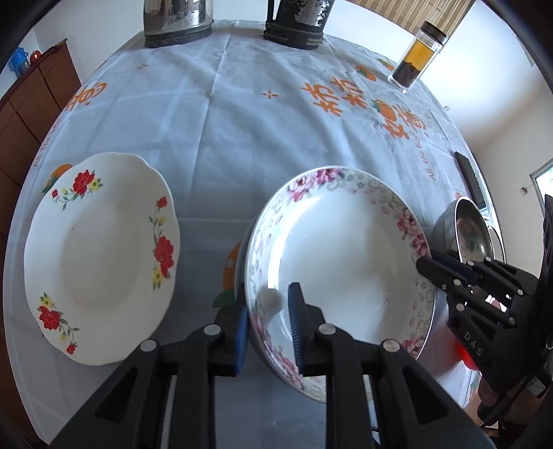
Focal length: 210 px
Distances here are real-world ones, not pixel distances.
Operator: What's the straight distance from the spot at (185, 67) over to the spot at (216, 178)? Roughly is fine. Spell it out.
Robot: two hundred thirty-eight millimetres
Operator: Between the spot at (419, 169) and the spot at (159, 382), what's closest to the camera?
Robot: the spot at (159, 382)
Operator: The spot at (177, 205) — depth? Roughly is fine. Spell it out.
Robot: one hundred sixty-nine millimetres
Operator: Is the spot at (185, 67) farther from the camera than the spot at (241, 229)?
Robot: yes
Operator: Estimate the distance that separates the spot at (177, 205) and the spot at (419, 169). Roughly is fine. Spell it out.
Robot: three hundred twenty-seven millimetres
Operator: Estimate depth: the spot at (216, 178). Roughly is fine. Spell it out.
Robot: one hundred eighty-three millimetres
